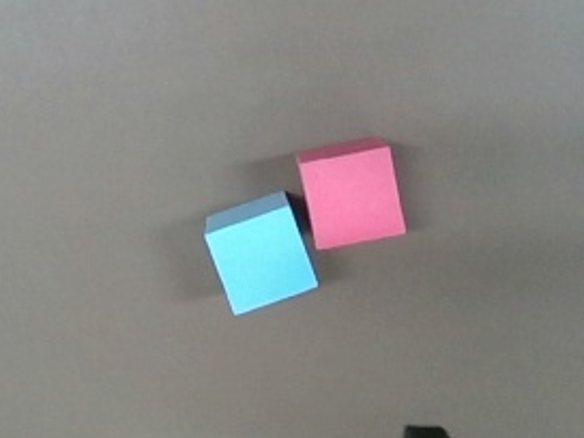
Not the length, the width: how wide is the pink block at 346,177? Answer in a sentence.
Answer:
The real width of the pink block at 346,177 is roughly 0.059 m.
Let's figure out how wide the light blue block at 256,245 is. Answer in a sentence.
Answer:
A grasp on the light blue block at 256,245 requires a jaw opening of about 0.058 m.
